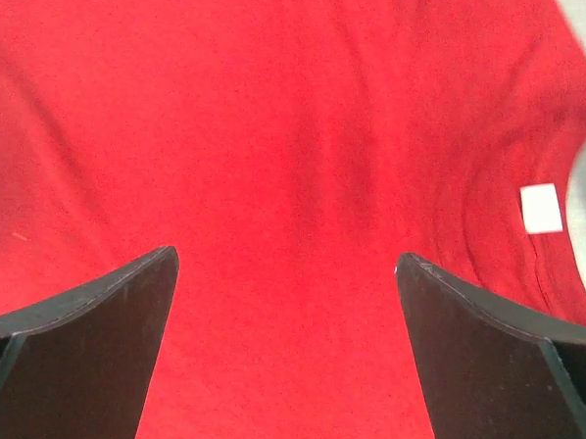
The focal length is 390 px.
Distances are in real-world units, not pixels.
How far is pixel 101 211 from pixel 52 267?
0.082 m

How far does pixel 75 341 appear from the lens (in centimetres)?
8.1

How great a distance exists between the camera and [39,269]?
1.258 feet

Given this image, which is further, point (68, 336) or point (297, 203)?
point (297, 203)

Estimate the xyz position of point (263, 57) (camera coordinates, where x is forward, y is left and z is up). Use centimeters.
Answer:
(31.6, 2.5, 13.5)

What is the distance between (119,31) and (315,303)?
305 mm

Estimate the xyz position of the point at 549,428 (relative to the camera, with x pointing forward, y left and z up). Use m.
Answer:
(0.066, -0.044, -0.036)

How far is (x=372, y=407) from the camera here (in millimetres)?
301

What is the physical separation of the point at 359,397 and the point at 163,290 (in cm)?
22.6

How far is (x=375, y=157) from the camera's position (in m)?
0.295

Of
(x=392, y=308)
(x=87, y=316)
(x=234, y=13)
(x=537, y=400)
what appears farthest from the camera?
(x=234, y=13)

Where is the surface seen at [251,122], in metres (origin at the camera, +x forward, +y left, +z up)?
(0.320, 0.035, 0.081)

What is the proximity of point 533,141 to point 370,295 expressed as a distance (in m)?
0.160

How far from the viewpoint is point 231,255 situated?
32.8cm

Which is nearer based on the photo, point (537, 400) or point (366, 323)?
point (537, 400)

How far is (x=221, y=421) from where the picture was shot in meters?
0.335

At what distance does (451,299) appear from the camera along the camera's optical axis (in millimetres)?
99

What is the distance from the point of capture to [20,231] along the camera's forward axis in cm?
38.9

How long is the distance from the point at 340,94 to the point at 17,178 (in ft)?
1.106

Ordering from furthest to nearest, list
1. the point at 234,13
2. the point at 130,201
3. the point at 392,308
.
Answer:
the point at 130,201, the point at 234,13, the point at 392,308

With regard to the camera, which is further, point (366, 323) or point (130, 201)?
point (130, 201)

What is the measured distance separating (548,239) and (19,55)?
0.506 metres

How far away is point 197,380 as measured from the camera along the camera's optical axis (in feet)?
1.116
